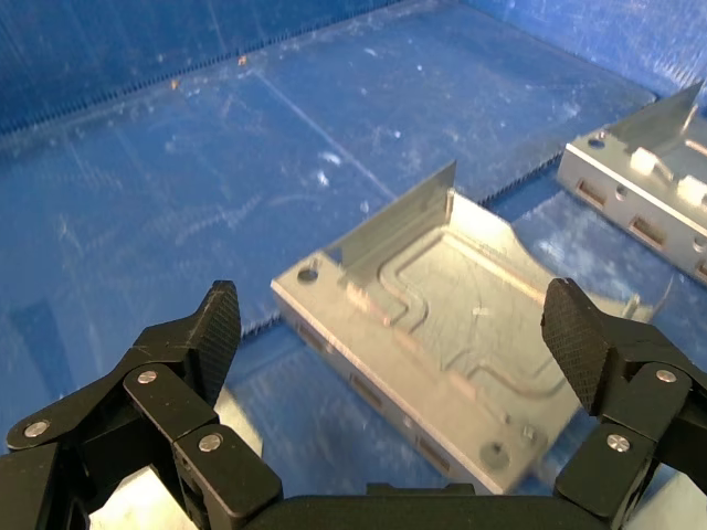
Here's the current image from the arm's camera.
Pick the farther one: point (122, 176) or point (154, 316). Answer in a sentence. As for point (122, 176) and point (154, 316), the farther away is point (122, 176).
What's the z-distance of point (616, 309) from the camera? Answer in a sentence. The image puts point (616, 309) at a depth of 0.204 m.
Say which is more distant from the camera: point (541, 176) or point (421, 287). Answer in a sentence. Of the pair point (541, 176) and point (421, 287), the one farther out is point (541, 176).
